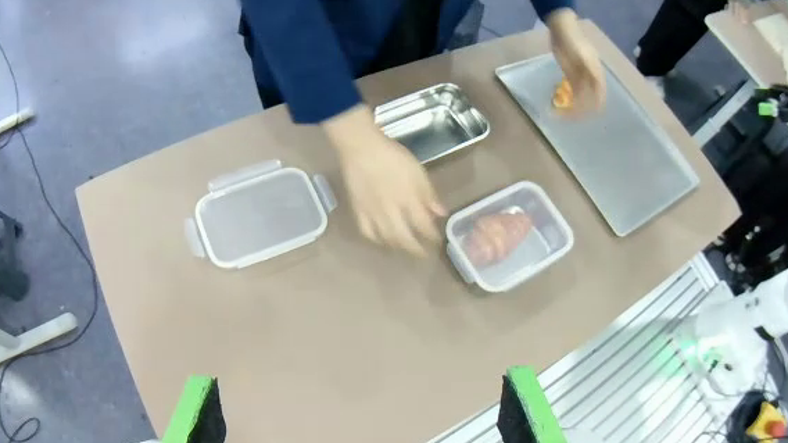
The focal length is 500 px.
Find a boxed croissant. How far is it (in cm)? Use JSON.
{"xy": [508, 236], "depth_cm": 76.3}
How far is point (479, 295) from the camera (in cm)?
75.0
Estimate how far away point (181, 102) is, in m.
1.91
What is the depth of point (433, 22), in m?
0.86
